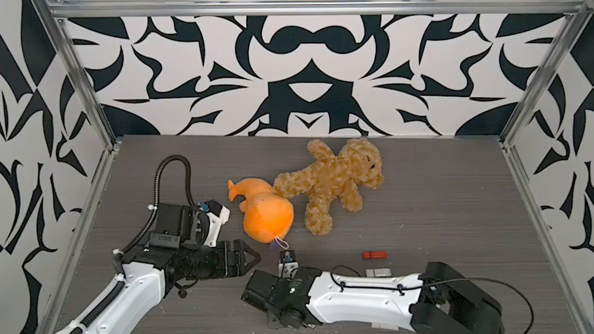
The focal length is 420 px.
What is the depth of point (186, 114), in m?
1.195
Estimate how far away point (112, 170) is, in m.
1.194
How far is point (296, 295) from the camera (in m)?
0.652
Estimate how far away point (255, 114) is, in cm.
120.9
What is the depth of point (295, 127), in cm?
123.4
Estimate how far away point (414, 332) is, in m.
0.486
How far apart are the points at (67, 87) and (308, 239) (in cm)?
72.2
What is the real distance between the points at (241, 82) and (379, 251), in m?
0.562
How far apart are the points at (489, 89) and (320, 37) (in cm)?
49.5
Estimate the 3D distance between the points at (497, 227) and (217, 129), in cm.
79.9
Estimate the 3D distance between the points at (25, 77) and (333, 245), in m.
0.769
